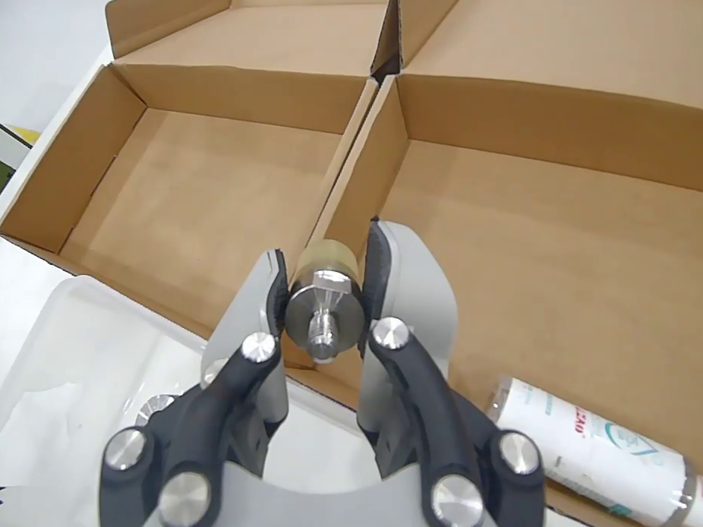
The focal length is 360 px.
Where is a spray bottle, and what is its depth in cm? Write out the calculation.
Location: (644, 482)
Endpoints: (613, 513), (648, 439)
Span in the image = sqrt((648 - 613)^2 + (513 - 439)^2) = 82 px
Physical span ≈ 3.8 cm
Distance from the camera = focal length * physical span / span in the image = 360 * 3.8 / 82 = 16.7 cm
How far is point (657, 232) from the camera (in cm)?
21.8
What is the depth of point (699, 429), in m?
0.18
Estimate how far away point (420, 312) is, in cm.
10.2
